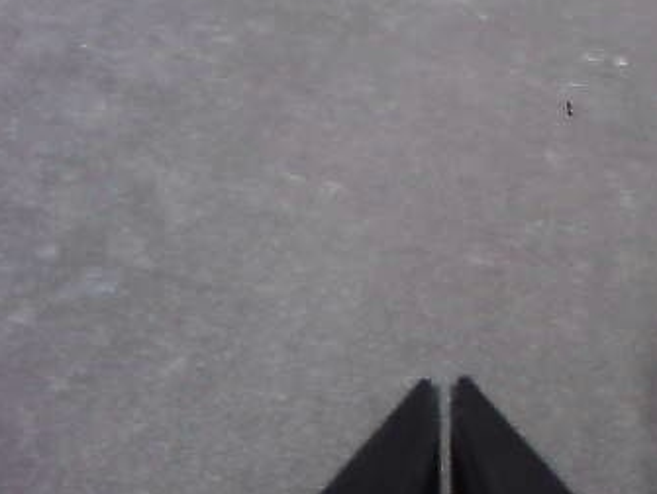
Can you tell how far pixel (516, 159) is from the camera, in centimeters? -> 41.9 cm or so.
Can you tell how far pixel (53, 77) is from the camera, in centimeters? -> 42.6 cm or so.
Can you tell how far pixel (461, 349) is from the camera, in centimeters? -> 31.1 cm or so.
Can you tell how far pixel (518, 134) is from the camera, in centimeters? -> 43.9 cm or so.
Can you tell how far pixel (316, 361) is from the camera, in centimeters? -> 30.0 cm or so.
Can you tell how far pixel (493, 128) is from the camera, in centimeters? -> 44.1 cm or so.
